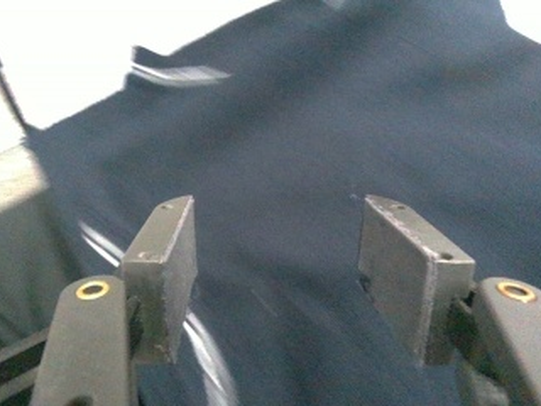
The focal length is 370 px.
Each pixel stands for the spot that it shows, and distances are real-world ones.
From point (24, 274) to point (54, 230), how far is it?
0.041 meters

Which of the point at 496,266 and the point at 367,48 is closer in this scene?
the point at 496,266

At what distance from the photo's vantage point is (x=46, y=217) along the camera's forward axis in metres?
0.305

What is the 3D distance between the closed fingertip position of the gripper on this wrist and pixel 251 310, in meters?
0.076

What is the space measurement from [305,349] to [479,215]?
115mm

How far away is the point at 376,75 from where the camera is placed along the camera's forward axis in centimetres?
26.3

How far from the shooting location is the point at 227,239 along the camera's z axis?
193mm

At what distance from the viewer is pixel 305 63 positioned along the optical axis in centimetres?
26.9

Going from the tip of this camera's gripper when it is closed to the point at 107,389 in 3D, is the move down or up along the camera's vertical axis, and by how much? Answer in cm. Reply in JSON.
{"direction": "down", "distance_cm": 1.8}

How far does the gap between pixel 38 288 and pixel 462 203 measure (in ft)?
0.978

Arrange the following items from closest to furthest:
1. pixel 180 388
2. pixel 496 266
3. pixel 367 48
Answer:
pixel 180 388
pixel 496 266
pixel 367 48

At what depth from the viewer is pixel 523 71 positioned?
0.870ft

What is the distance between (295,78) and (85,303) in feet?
0.756

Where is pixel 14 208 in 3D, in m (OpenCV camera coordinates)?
(-0.235, 0.005, 0.319)

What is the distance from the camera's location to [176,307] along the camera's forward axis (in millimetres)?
83

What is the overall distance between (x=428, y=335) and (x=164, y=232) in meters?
0.061

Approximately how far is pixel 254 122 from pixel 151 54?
107 millimetres

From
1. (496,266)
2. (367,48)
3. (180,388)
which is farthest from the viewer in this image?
(367,48)

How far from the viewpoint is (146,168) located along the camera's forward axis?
21.7cm

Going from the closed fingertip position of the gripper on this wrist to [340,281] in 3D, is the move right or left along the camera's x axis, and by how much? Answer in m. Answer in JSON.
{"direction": "right", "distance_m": 0.033}

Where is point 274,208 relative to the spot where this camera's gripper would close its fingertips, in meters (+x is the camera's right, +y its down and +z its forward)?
(0.001, -0.003, 0.089)

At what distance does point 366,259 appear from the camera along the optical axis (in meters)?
0.109

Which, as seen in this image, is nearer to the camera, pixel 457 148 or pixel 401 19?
pixel 457 148

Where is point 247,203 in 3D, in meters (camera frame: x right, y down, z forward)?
(-0.013, 0.000, 0.203)

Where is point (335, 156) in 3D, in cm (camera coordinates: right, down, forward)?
(3.9, -2.8, 22.4)

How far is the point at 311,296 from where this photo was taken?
0.576ft

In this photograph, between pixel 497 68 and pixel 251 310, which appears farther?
pixel 497 68
